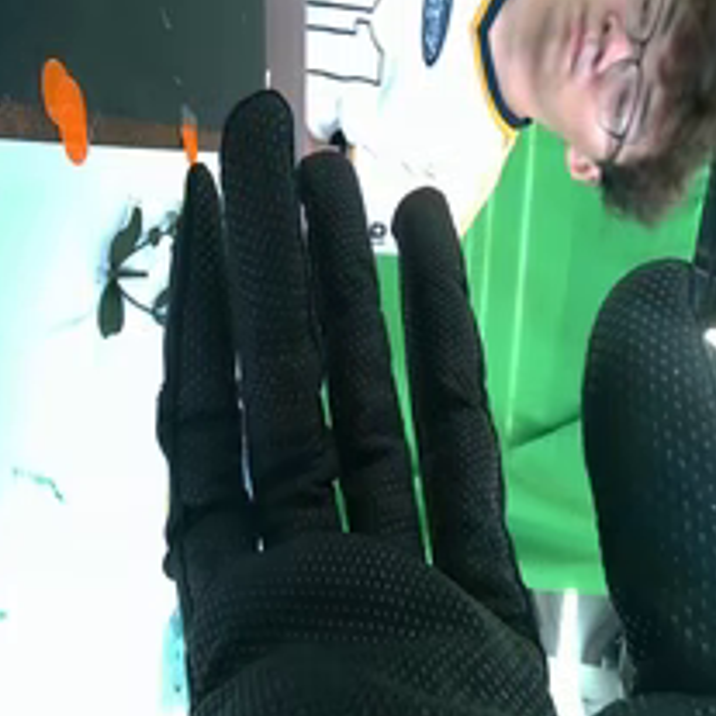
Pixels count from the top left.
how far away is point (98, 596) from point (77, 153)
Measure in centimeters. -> 10.4 cm.
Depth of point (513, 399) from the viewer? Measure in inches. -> 48.4 in.
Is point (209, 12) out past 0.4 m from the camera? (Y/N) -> N.
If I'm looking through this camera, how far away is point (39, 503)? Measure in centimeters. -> 13.9 cm.
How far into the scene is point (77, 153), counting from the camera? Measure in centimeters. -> 14.9 cm.
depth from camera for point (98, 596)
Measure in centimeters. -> 16.7 cm.
